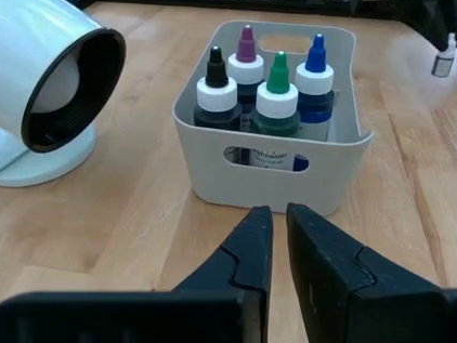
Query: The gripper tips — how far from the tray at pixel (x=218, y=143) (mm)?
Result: That's about 119 mm.
